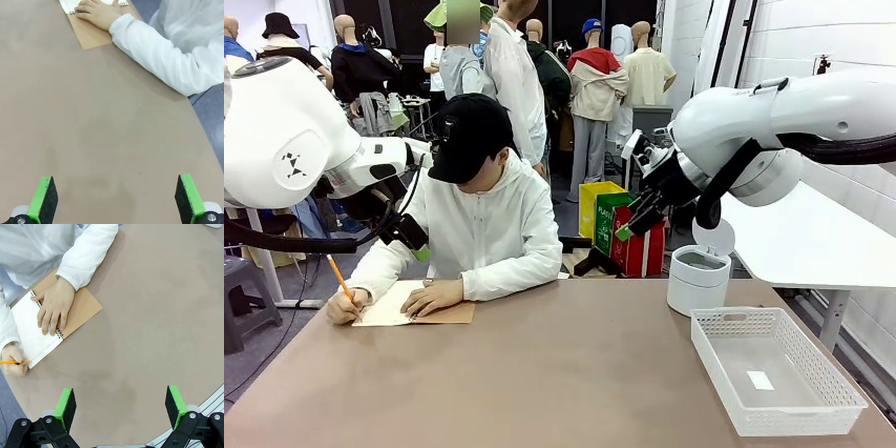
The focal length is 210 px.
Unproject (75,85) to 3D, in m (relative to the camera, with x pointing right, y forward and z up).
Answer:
(-0.087, 0.504, 0.064)

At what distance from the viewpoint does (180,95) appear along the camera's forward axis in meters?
0.546

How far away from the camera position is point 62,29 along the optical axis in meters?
0.563

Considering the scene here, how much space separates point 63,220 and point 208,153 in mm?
381

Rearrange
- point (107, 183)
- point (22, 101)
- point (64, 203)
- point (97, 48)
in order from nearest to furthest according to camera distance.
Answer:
point (64, 203) < point (107, 183) < point (22, 101) < point (97, 48)

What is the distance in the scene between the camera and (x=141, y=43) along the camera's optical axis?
1.677 ft

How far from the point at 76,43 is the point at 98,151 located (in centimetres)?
29.3

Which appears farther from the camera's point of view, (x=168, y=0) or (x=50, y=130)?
(x=168, y=0)

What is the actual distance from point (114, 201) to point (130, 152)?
0.369ft

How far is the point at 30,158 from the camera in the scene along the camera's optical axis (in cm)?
42.4

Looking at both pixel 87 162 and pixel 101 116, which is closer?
pixel 87 162

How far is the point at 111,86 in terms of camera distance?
0.519m

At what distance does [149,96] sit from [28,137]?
304mm

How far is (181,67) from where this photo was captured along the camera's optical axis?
19.22 inches

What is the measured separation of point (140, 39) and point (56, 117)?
0.276 m

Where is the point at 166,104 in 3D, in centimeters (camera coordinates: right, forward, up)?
(13.7, 52.8, 1.9)

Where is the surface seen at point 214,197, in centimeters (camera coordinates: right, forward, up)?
(25.2, 45.7, -21.1)

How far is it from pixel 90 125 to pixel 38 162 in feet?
0.463

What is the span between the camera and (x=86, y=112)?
1.589ft

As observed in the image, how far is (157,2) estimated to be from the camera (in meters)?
1.990

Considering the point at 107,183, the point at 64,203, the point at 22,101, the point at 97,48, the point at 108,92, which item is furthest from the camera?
the point at 97,48

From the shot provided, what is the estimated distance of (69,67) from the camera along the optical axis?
0.520 m

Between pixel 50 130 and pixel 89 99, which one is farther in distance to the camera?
pixel 89 99
